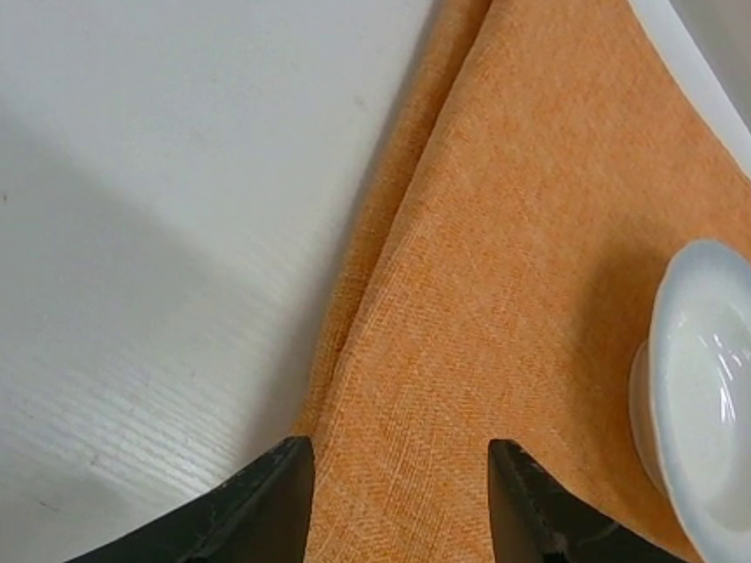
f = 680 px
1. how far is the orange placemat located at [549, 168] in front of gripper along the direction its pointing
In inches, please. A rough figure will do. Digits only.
8
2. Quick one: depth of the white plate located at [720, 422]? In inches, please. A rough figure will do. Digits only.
15
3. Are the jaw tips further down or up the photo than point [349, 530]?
Up.
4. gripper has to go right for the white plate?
Yes.
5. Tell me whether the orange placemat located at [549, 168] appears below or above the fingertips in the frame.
Above.
